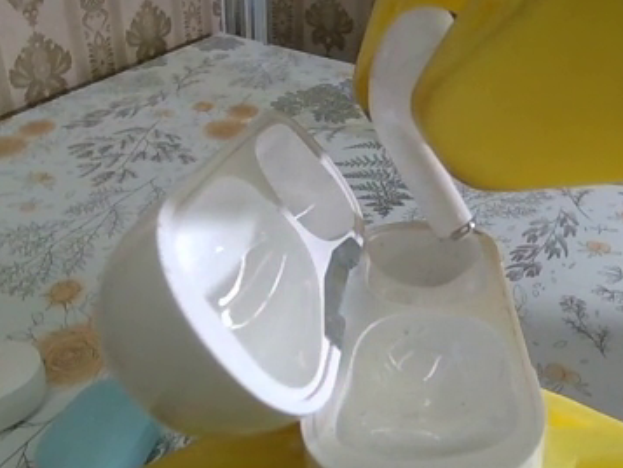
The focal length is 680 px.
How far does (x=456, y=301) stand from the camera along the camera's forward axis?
0.252ft

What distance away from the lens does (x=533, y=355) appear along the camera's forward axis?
0.388 m

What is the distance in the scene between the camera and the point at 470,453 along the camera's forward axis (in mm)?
55

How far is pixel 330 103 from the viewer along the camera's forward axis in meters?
0.676

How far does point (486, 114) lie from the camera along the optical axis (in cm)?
7.1

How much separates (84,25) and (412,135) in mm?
684

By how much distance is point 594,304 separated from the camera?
424 millimetres

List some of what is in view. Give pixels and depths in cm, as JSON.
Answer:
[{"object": "pale blue case", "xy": [95, 444], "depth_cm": 31.7}, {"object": "white charging case", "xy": [417, 432], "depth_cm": 5.8}]

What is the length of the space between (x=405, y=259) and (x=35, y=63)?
0.658 metres

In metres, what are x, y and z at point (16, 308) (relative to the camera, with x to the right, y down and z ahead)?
(-0.170, 0.042, 0.430)

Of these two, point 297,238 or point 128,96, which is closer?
point 297,238

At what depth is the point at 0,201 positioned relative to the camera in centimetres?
52.4

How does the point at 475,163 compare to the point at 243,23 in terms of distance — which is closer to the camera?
the point at 475,163

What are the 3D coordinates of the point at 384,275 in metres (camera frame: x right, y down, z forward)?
(0.009, 0.005, 0.084)

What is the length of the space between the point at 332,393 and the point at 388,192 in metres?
0.481

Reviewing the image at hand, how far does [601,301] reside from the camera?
0.427 metres

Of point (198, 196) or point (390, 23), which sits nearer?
point (198, 196)

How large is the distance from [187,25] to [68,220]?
39.6 centimetres
